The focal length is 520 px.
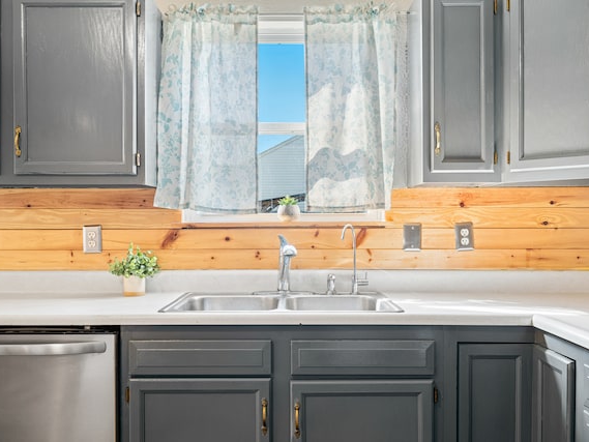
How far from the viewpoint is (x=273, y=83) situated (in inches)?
97.5

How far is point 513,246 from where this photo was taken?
7.81 feet

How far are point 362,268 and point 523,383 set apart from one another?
2.73 feet

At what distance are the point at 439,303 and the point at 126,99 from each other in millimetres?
1450

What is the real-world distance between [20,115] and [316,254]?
136 centimetres

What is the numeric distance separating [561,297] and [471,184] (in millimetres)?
598

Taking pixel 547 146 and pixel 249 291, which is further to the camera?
pixel 249 291

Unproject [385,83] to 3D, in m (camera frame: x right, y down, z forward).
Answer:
(0.40, -0.60, 2.27)

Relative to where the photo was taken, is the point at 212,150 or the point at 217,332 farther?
the point at 212,150

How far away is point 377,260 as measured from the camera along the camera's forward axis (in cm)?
239

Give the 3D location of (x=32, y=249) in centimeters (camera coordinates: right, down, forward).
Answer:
(-121, 13, 238)

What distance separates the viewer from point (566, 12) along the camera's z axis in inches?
72.7

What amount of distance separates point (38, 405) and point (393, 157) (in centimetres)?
167

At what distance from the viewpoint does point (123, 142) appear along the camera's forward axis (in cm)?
203

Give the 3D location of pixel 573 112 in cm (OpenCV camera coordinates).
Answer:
(98, -38, 184)

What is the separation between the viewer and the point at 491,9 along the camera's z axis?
6.88 feet

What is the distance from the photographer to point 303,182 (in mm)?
2466

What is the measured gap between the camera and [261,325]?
1.77 meters

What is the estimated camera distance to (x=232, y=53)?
228 cm

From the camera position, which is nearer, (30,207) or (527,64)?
(527,64)

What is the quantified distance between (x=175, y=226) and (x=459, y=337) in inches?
51.9
